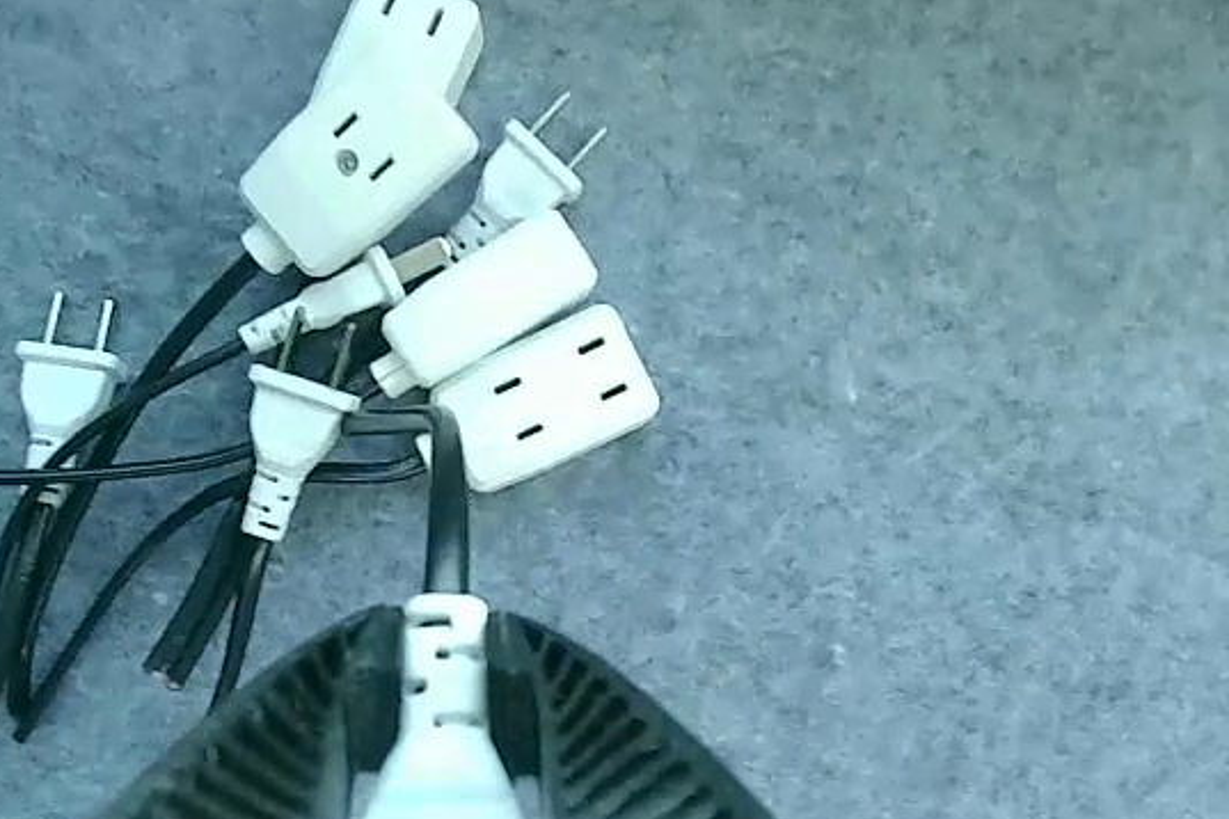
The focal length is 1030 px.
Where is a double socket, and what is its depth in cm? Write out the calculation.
Pixel: (554, 392)
Edge pixels: (518, 342), (573, 458)
Apparent span = √((573 - 518)² + (458 - 342)²) = 128 px
True span ≈ 3.0 cm
Depth = focal length × true span / apparent span = 1030 × 3.0 / 128 = 24.1 cm
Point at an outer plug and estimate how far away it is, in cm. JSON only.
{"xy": [65, 371], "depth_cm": 23.6}
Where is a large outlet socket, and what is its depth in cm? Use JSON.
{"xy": [365, 94], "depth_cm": 22.9}
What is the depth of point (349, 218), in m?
0.229
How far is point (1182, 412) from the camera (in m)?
0.258
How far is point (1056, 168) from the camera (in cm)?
26.3
